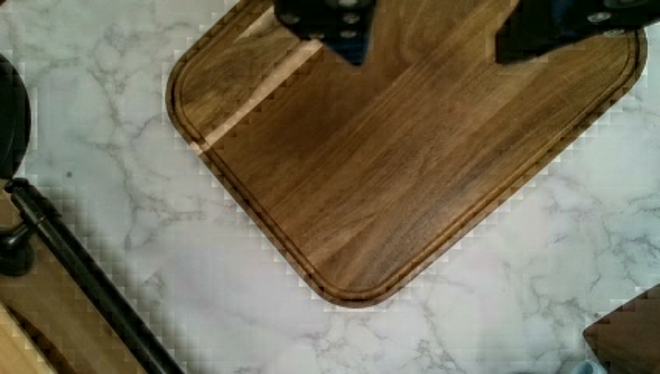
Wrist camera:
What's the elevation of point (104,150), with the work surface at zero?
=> 0 mm.
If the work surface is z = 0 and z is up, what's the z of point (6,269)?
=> 101 mm.
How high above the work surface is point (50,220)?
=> 89 mm.
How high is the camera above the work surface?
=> 463 mm.
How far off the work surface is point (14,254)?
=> 91 mm.
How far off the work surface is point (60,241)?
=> 92 mm.
